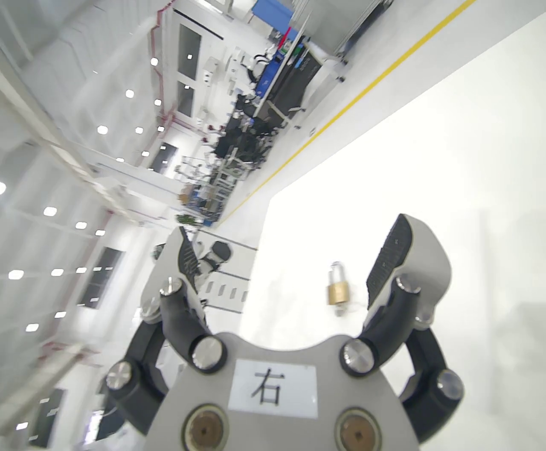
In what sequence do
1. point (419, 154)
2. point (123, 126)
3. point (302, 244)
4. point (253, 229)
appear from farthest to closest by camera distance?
point (123, 126)
point (253, 229)
point (302, 244)
point (419, 154)

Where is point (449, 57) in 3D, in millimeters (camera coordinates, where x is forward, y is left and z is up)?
(1162, -1057, 972)

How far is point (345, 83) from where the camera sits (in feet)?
7.790

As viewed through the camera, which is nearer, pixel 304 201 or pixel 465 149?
pixel 465 149

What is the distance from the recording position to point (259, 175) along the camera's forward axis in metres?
4.740

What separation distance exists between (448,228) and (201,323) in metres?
0.286

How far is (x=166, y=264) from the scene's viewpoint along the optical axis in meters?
0.091

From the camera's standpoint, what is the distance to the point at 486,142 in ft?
0.745

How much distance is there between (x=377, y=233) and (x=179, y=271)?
0.317 meters

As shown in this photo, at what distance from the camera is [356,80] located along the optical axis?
216.6cm

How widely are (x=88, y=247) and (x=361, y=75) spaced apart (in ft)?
21.841

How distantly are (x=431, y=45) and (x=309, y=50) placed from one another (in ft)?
4.990

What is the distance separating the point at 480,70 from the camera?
0.834 ft

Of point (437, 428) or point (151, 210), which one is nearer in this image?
point (437, 428)

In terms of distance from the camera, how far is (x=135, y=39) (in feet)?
11.543

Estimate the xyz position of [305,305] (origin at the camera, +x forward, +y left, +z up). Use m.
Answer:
(0.436, -0.063, -0.189)

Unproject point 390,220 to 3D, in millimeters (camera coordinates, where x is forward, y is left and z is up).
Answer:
(316, -176, -6)

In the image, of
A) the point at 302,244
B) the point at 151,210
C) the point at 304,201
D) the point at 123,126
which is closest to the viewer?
the point at 302,244

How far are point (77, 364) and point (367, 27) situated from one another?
25.971ft

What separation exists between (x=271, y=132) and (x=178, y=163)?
2918mm

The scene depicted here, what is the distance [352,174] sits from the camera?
0.445m

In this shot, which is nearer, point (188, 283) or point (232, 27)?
point (188, 283)

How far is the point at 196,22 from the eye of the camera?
13.377 feet
